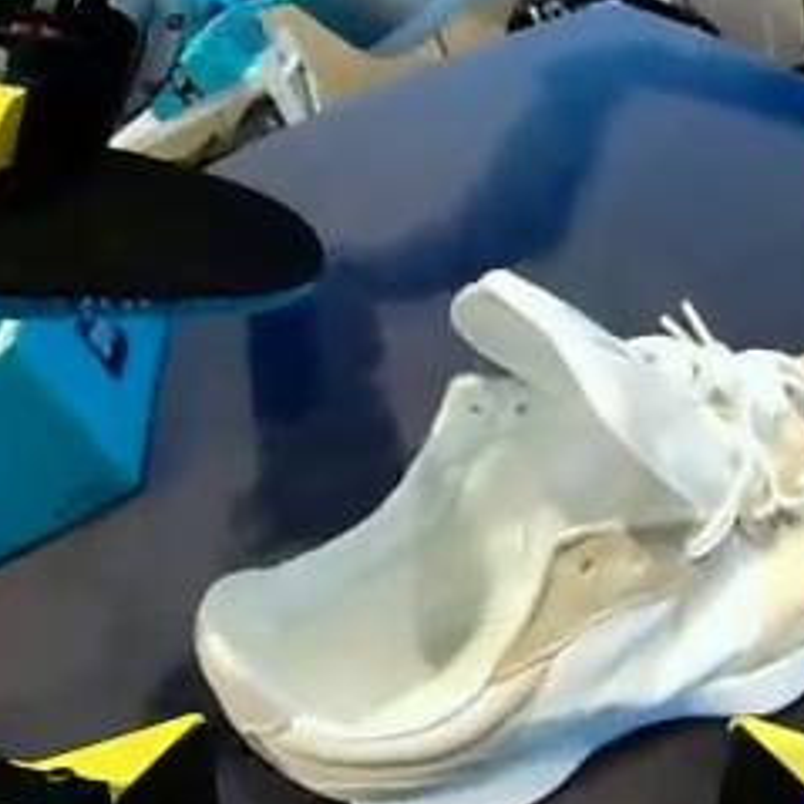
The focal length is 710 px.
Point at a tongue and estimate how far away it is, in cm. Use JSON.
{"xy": [624, 408], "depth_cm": 15.0}
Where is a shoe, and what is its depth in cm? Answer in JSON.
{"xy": [647, 529], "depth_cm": 18.2}
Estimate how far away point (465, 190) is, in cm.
57.6
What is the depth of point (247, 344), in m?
0.524
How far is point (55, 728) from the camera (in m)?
0.336
